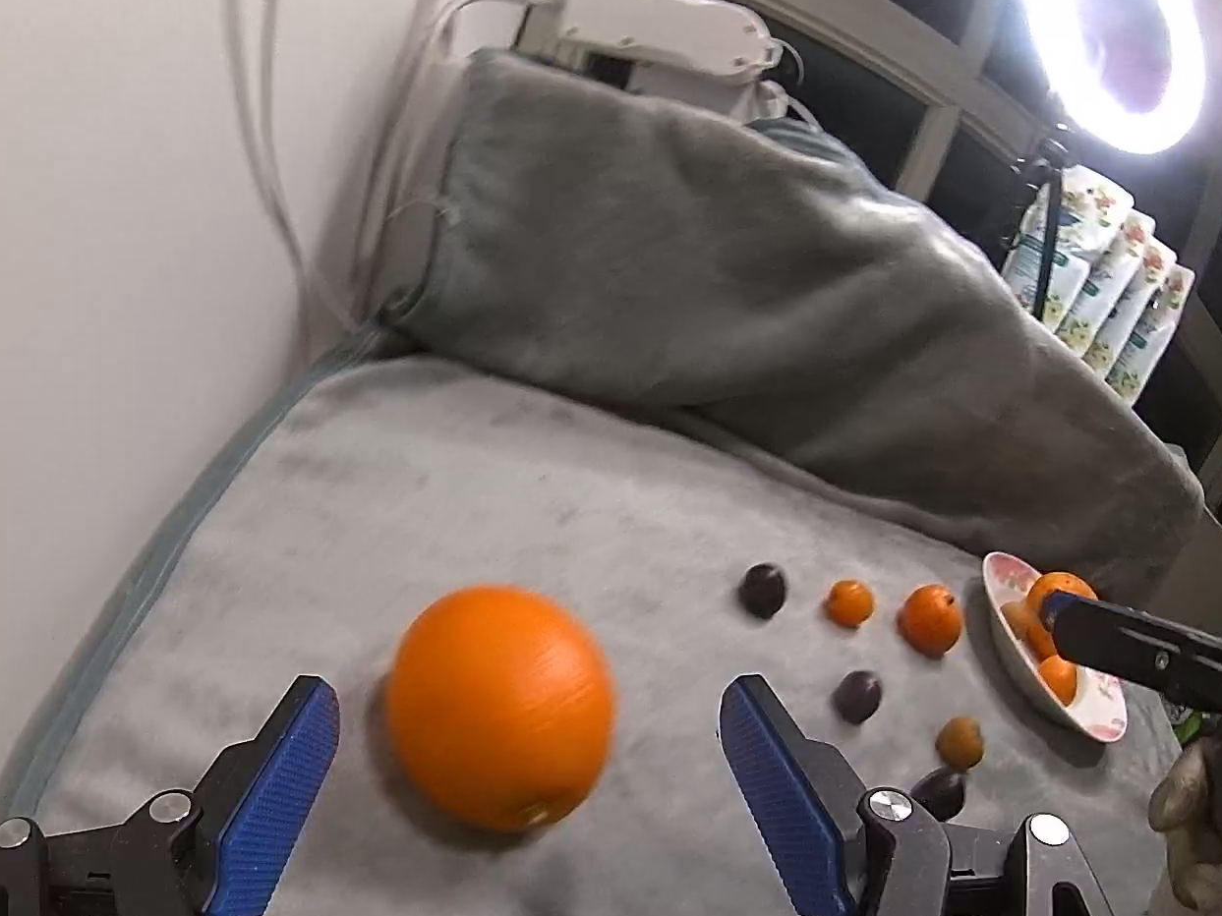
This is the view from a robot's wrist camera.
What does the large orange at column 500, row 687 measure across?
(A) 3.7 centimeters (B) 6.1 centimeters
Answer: B
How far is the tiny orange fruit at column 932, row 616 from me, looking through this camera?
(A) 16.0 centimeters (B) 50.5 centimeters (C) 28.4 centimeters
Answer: C
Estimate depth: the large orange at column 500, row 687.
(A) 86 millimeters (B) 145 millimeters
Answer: B
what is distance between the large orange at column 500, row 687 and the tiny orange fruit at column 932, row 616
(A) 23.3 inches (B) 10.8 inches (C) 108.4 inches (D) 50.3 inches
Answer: B
